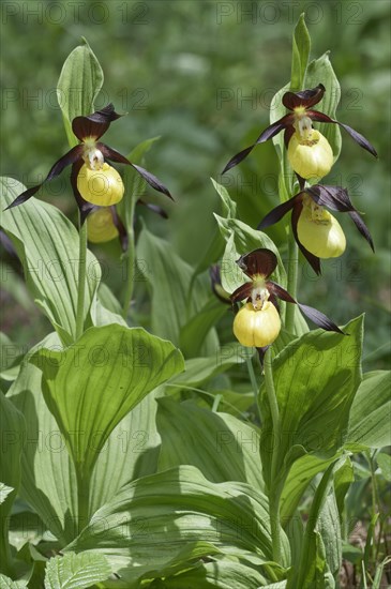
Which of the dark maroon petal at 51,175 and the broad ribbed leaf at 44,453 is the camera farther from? The broad ribbed leaf is more distant.
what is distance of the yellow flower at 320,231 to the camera Depth: 62.5 cm.
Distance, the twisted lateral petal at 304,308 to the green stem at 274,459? Best guess: 8.2 cm.
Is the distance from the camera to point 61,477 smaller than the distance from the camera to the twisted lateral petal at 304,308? No
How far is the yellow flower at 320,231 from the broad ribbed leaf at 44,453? About 21.9 cm, straight-line.
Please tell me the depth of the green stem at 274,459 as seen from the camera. 63.2 cm or so.
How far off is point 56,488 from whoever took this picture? 71.9 cm.
